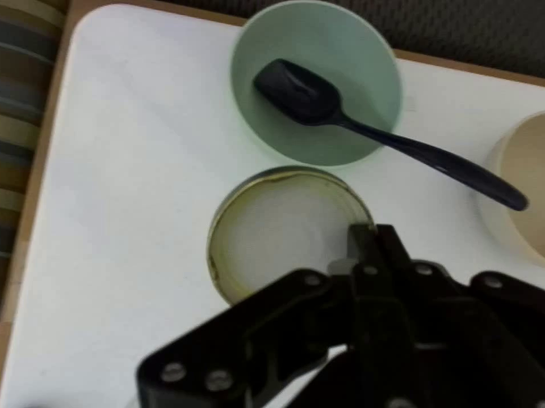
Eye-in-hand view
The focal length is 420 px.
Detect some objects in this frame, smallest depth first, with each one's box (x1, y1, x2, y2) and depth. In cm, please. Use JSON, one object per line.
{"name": "black spoon", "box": [254, 59, 528, 211], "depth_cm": 35.6}
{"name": "green bowl", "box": [230, 0, 402, 166], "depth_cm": 36.5}

